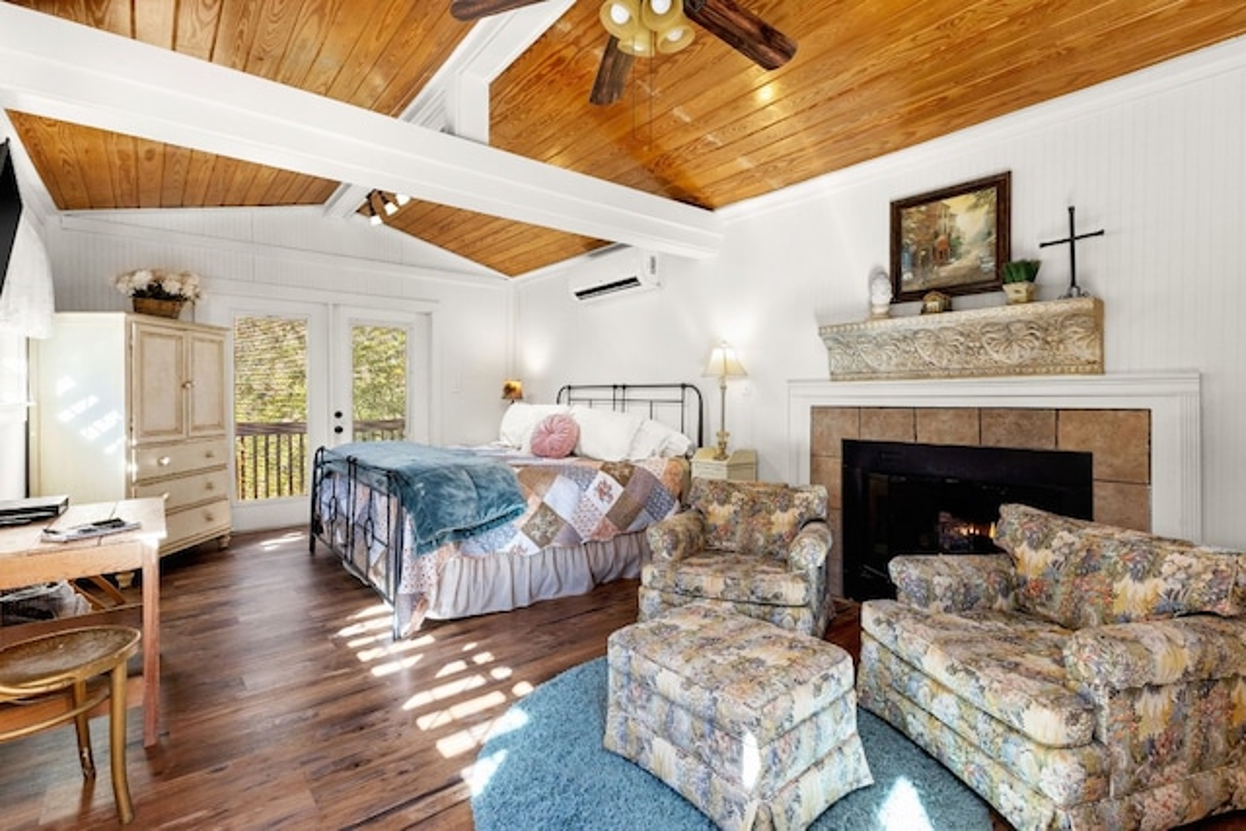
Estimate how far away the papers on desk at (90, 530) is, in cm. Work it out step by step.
Edge pixels: (40, 538), (138, 523)
True size ≈ 31.8 cm
Size in the image = √((138 − 40)² + (538 − 523)²) = 99 px
Focal length ≈ 590 px
Distance from the camera = focal length × true size ÷ size in the image = 590 × 31.8 ÷ 99 = 189.5 cm
